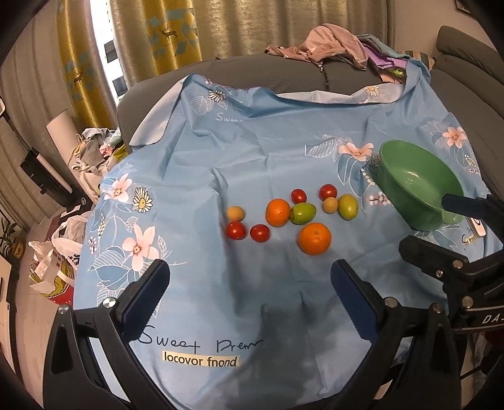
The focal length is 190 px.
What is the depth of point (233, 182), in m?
0.379
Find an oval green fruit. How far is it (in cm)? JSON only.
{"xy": [303, 212], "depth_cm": 28.7}
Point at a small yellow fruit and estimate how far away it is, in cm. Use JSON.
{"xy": [235, 212], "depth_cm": 30.8}
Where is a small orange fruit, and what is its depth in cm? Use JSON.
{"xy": [314, 238], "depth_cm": 24.3}
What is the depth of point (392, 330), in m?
0.045
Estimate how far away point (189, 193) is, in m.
0.337
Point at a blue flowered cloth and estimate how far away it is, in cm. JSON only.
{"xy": [251, 326], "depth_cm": 18.3}
